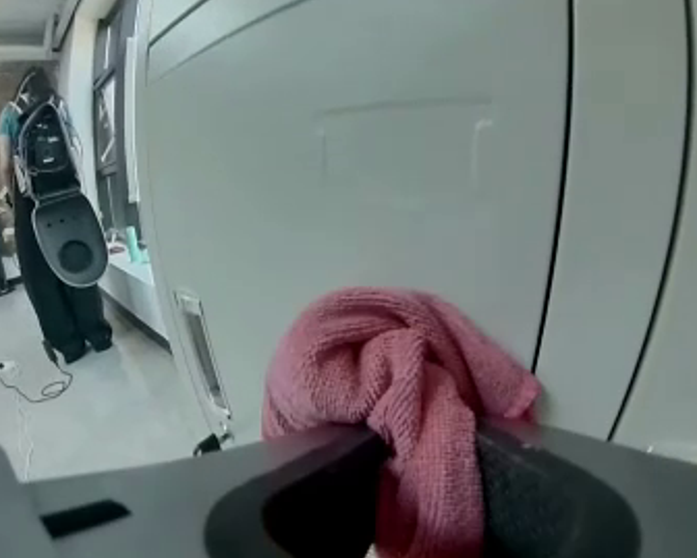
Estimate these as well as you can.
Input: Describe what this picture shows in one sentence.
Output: A gripper holds a bunched-up pink cloth in front of a pale cabinet-like surface, while a person wearing a device on their back stands in the room at the left.
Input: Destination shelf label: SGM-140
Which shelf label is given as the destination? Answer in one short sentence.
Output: The destination shelf label is SGM-140.
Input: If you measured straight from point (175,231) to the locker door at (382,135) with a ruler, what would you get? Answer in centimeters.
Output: approx. 17 cm
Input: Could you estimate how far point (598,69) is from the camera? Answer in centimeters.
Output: approx. 5 cm
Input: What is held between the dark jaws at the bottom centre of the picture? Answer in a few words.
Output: A pink cloth
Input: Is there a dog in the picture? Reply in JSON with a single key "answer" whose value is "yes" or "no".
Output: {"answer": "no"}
